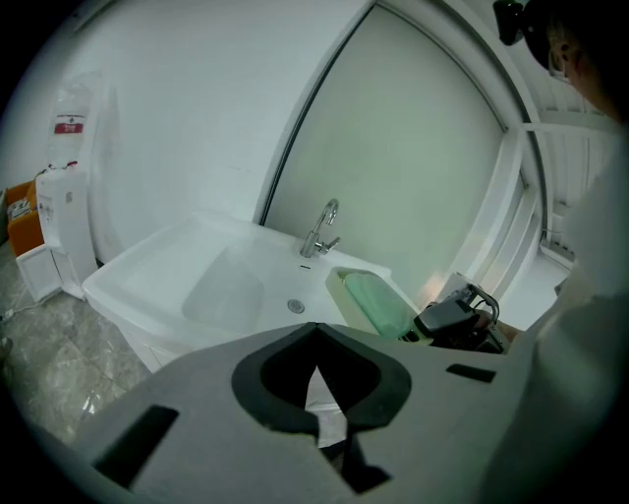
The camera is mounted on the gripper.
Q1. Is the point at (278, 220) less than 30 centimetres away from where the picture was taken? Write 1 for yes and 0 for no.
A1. 0

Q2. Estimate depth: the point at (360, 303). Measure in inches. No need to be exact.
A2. 5 inches.

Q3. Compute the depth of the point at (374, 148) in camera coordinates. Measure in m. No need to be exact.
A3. 0.63 metres.

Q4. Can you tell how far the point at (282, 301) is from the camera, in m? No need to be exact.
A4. 0.53 metres.

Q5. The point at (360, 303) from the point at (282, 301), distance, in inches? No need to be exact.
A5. 18 inches.

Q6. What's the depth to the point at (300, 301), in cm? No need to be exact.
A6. 57 centimetres.

